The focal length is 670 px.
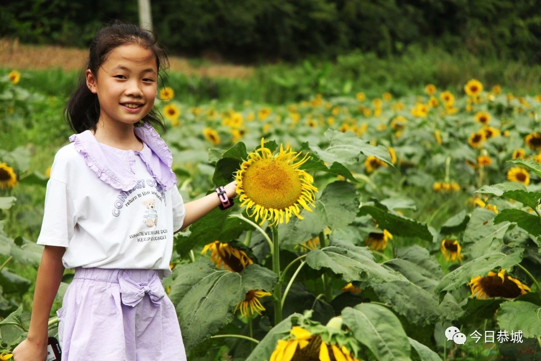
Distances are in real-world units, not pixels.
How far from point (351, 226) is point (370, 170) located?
160cm

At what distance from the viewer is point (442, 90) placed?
385 inches

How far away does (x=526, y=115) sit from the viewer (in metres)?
5.10

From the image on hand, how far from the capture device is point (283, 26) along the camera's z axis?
19250mm

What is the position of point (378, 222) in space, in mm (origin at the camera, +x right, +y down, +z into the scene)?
(373, 146, 2326)

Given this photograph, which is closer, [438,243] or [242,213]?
[242,213]

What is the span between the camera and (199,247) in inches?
97.2

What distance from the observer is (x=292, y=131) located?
5793mm

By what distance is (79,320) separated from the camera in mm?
1548

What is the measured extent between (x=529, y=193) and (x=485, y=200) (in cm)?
85

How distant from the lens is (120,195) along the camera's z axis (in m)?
1.60

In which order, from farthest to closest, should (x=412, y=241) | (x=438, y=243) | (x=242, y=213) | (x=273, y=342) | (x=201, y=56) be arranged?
(x=201, y=56), (x=412, y=241), (x=438, y=243), (x=242, y=213), (x=273, y=342)

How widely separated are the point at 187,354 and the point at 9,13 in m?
6.27

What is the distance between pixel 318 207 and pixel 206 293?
408 mm

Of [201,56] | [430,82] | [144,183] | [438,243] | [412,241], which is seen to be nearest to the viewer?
[144,183]

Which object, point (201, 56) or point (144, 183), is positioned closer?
point (144, 183)

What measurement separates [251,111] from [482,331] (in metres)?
5.54

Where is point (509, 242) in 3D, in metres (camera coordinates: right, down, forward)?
(0.73, 0.19, 2.05)

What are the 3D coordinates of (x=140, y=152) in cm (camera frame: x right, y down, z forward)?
(-33, -7, 171)

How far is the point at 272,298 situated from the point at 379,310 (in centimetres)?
78

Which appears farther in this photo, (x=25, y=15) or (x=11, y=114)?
(x=25, y=15)

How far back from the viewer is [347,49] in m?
18.0

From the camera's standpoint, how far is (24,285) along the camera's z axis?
8.02 feet
